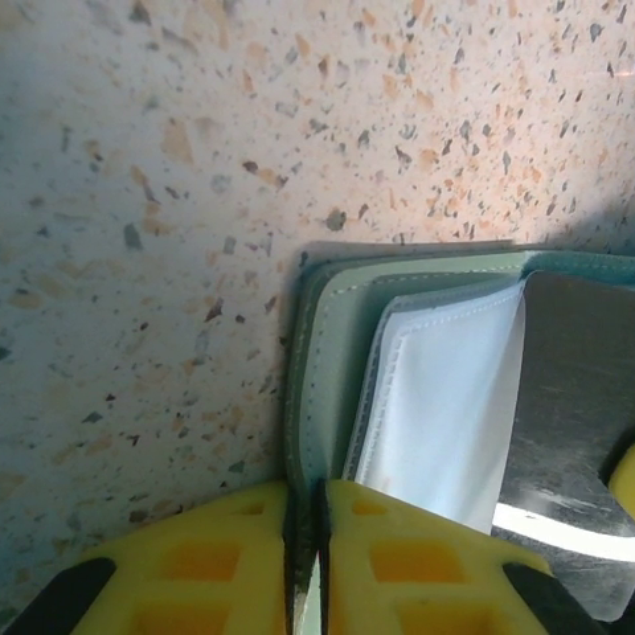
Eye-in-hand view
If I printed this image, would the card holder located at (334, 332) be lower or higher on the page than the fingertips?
Higher.
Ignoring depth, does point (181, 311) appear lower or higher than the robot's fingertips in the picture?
Higher.
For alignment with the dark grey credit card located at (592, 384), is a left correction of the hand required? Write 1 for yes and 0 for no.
0
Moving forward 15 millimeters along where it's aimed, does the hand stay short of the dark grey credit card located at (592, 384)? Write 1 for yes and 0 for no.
1
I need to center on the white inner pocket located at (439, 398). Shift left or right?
Right.
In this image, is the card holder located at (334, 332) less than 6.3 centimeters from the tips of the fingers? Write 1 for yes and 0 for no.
1
